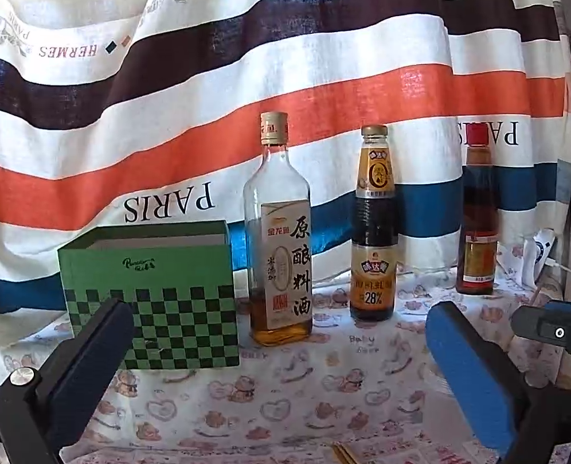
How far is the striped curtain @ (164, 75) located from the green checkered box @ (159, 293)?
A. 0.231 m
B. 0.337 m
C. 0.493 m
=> A.
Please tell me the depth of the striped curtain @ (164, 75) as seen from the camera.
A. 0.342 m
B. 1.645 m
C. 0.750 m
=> A.
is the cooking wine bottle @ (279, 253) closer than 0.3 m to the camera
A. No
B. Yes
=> A.
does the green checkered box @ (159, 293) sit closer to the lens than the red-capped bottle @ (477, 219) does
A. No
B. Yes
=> B.
